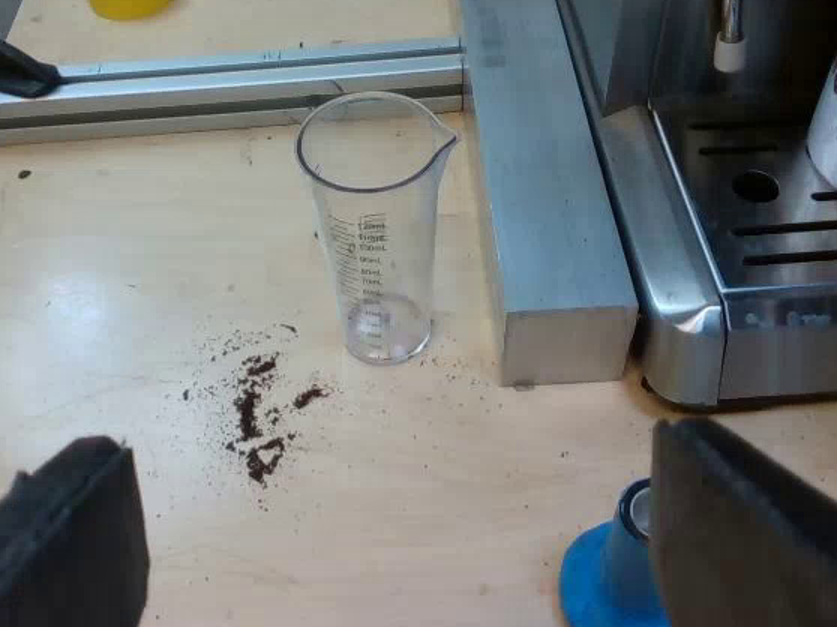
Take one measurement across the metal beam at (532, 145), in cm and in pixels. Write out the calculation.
True span ≈ 5.2 cm
Edges: (475, 153), (591, 138)
Apparent span = √((591 - 475)² + (153 - 138)²) = 117 px
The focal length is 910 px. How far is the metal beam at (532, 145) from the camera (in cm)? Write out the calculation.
Depth = focal length × true span / apparent span = 910 × 5.2 / 117 = 40.4 cm
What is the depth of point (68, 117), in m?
0.499
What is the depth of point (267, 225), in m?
0.455
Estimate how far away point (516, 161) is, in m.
0.405
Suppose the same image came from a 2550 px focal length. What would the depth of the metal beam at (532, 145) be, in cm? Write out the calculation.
Depth = focal length × true span / apparent span = 2550 × 5.2 / 117 = 113.3 cm
